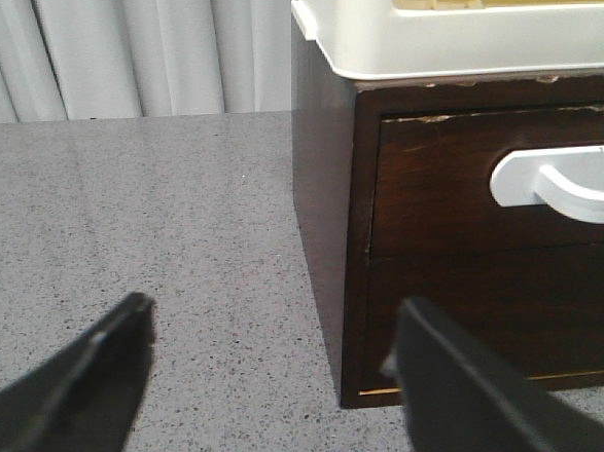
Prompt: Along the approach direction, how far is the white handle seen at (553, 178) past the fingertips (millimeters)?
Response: 119

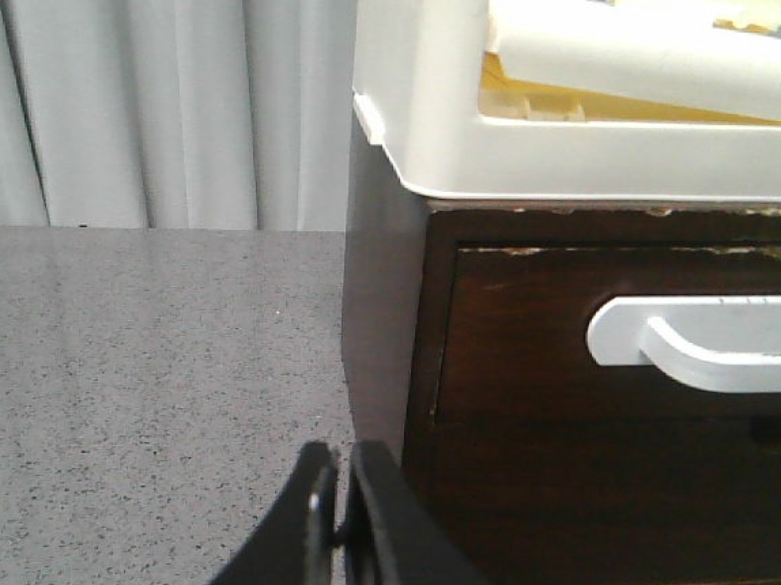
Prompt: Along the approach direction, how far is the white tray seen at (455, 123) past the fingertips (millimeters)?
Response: 137

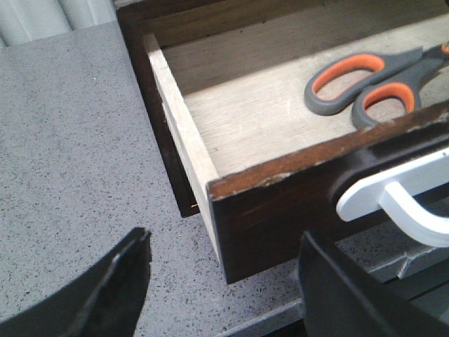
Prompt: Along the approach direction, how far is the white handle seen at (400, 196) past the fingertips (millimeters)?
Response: 32

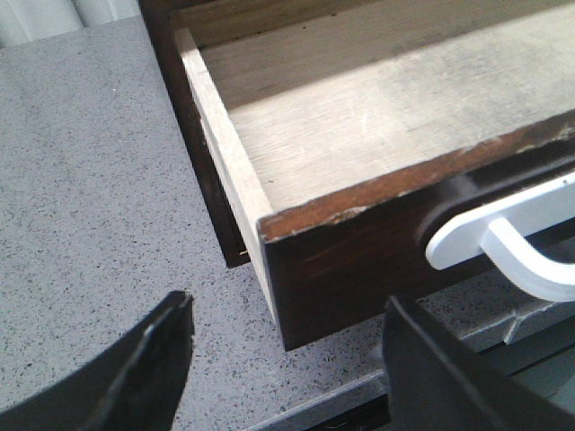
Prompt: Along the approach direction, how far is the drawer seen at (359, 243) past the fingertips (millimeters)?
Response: 24

